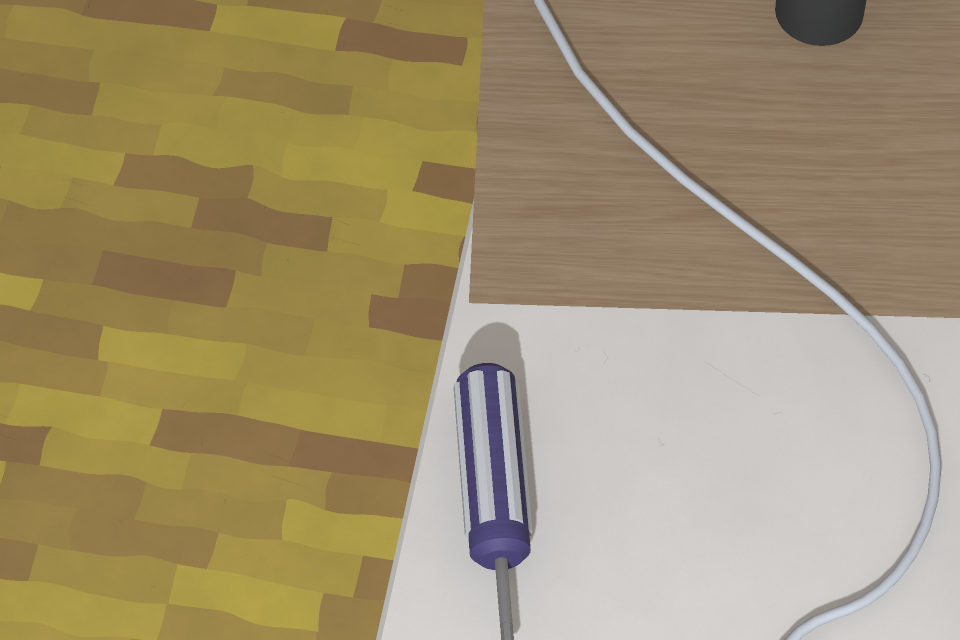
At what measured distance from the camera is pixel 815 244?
1000 mm

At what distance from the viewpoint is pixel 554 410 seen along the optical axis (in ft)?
3.165

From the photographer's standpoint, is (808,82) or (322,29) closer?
(808,82)

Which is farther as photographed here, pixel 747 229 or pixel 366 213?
pixel 366 213

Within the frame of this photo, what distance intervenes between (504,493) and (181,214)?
99.7 centimetres

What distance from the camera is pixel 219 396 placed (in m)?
1.813

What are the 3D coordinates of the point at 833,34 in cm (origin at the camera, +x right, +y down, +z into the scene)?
(13.2, -10.7, 104.1)

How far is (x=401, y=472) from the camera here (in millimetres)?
1782

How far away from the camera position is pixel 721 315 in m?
0.985

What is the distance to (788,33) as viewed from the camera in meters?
1.049

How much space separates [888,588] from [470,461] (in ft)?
0.477

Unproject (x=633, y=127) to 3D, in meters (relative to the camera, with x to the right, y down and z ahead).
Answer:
(0.057, -0.071, 1.029)

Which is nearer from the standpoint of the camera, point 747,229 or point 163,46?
point 747,229

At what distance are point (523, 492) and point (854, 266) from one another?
0.156 meters

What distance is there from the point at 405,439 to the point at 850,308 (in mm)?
837

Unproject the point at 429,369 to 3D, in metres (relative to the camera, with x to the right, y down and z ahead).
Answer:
(-0.033, 0.032, 1.823)

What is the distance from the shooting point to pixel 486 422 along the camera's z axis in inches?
36.93

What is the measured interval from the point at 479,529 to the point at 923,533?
150 millimetres

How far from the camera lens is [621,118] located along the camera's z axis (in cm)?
102.6

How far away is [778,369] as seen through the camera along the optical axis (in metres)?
0.973

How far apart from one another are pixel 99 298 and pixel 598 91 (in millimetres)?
876
